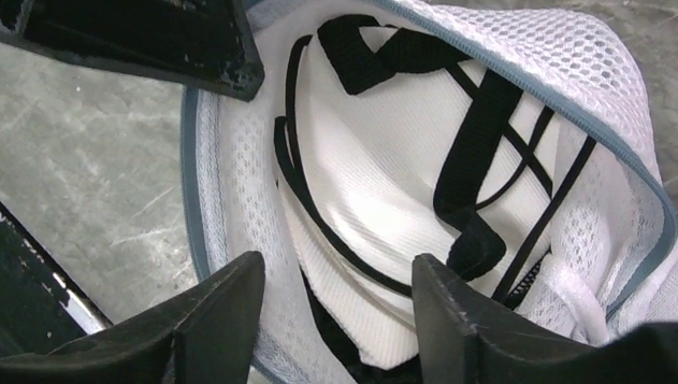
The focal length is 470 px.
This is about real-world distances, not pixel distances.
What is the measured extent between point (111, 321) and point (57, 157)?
0.103 m

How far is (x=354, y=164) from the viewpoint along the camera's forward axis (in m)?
0.195

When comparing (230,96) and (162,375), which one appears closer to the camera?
(162,375)

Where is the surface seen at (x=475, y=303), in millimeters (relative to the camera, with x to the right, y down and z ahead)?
(29, 23, 96)

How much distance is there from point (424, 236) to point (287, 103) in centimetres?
7.8

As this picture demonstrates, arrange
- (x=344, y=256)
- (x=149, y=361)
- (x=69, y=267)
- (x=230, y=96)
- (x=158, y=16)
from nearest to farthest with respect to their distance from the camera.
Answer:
(x=149, y=361) < (x=158, y=16) < (x=230, y=96) < (x=344, y=256) < (x=69, y=267)

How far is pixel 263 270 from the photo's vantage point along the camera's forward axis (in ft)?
0.512

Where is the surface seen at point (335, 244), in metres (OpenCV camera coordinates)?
(-0.001, 0.021, 0.189)

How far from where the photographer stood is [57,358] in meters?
0.066

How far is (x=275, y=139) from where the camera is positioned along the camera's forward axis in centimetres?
18.3

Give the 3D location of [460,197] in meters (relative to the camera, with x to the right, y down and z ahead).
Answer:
(0.051, 0.002, 0.194)

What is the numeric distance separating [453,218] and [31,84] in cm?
27.0

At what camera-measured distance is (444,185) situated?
0.636 ft

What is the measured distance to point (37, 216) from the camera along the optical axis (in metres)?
0.281

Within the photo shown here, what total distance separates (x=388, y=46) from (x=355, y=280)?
9.3cm

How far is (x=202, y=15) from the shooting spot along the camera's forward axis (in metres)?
0.142

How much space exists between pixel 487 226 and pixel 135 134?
20.9 centimetres

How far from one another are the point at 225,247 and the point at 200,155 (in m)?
0.033

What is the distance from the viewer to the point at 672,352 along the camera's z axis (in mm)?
32

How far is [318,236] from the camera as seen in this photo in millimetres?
190

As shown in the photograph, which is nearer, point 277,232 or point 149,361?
point 149,361

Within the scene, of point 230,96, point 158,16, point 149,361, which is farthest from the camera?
point 230,96

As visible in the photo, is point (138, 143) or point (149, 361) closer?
point (149, 361)
